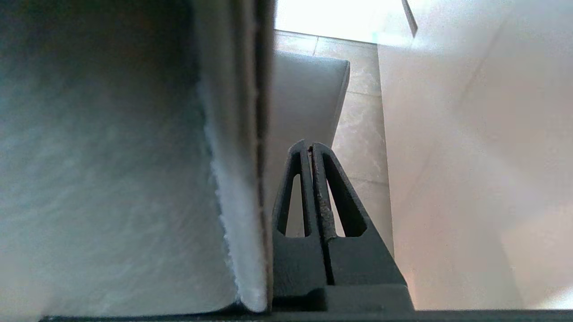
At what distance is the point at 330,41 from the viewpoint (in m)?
1.782

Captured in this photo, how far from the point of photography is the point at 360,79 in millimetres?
1476

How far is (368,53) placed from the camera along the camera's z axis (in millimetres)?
1683
